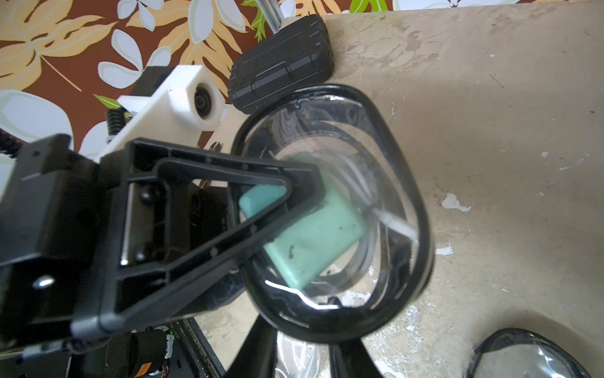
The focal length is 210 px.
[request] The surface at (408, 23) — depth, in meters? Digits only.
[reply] 0.416
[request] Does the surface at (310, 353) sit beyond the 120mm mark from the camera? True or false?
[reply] true
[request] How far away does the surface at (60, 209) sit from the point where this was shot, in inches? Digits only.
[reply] 2.6
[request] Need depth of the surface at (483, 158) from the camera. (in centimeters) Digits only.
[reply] 28.2
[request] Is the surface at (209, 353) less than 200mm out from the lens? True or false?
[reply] false
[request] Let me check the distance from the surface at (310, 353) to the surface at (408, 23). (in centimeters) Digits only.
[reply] 56.5
